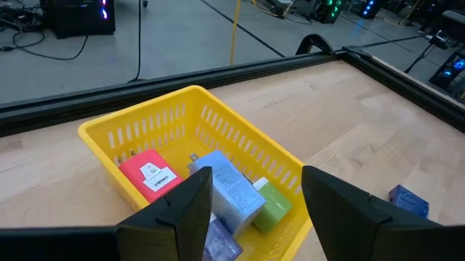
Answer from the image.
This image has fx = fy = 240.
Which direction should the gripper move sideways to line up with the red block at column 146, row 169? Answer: Left.
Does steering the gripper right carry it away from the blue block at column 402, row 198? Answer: No.
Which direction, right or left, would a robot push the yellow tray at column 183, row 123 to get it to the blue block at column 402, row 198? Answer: Right.
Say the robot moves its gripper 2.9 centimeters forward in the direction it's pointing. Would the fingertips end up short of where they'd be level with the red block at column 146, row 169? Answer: Yes.
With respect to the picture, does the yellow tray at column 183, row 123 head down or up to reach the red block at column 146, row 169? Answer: Down.
